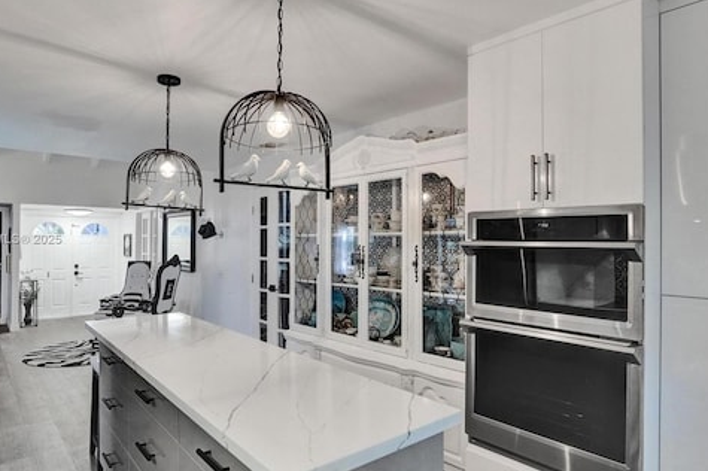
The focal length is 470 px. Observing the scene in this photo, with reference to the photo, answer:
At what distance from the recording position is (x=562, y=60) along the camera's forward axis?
78.5 inches

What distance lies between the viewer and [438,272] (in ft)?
9.60

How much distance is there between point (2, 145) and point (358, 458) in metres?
5.27

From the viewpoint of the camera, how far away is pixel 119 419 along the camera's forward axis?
2.29 metres

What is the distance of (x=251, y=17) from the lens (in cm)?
208

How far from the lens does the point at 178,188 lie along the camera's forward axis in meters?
2.95

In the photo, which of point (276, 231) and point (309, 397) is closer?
point (309, 397)

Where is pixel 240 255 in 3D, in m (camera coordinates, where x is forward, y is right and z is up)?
(5.63, -1.36, -0.24)

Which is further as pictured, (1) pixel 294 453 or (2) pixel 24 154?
(2) pixel 24 154

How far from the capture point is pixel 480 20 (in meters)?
2.10

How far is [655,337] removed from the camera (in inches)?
72.3

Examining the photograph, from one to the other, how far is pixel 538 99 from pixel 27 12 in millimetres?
2242

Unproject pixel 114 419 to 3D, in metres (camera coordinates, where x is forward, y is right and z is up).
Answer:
(2.39, -1.23, -0.94)

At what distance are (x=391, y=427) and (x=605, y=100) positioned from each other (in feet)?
4.85

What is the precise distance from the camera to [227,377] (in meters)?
1.74

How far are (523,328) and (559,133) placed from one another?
0.83 meters

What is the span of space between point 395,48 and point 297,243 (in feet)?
6.74

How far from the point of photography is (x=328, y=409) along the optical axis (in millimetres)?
1445

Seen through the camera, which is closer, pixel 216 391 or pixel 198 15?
pixel 216 391

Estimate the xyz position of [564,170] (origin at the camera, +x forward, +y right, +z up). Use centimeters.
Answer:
(197, 87, 27)

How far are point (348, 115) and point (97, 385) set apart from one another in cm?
256

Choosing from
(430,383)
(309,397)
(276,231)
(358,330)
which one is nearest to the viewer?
(309,397)

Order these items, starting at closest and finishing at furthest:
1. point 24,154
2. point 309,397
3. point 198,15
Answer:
point 309,397, point 198,15, point 24,154
